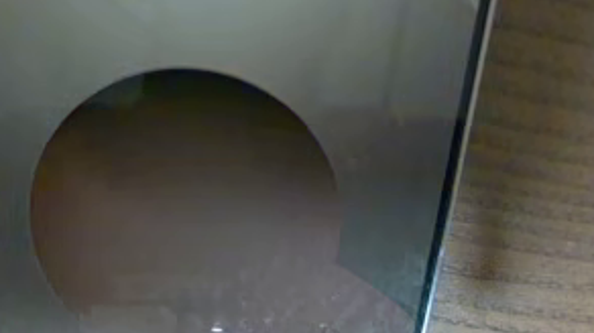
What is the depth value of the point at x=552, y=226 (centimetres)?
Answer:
around 11.4 cm
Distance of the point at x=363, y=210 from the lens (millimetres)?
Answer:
around 104 mm
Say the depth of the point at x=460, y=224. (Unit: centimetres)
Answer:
around 11.2 cm
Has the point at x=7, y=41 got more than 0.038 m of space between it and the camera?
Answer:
yes
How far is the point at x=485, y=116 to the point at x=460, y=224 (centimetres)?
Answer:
around 1.8 cm
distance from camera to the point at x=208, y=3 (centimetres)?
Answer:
around 9.2 cm
